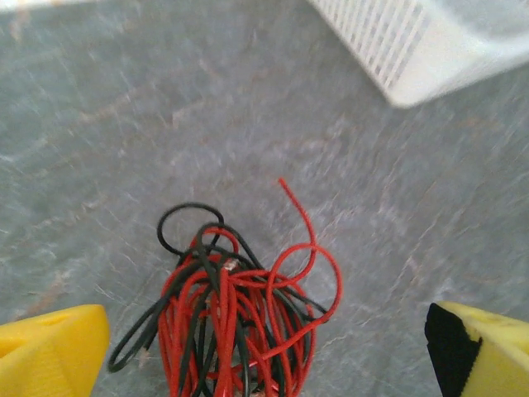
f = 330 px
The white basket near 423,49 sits 0.233 metres from the gripper's fingertips.
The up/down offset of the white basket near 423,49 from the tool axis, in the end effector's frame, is 0.068 metres up.
